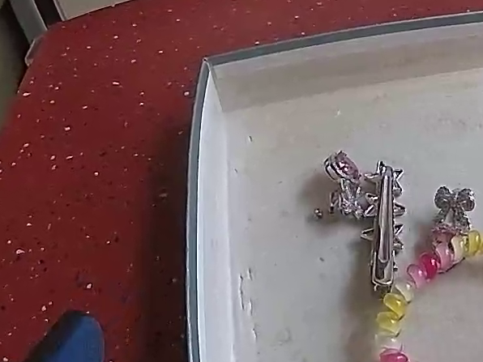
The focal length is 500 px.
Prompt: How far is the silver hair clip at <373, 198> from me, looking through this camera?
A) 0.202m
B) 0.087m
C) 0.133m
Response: A

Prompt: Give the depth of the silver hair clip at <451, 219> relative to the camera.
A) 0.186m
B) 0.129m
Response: A

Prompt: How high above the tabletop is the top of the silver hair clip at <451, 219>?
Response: 0.020m

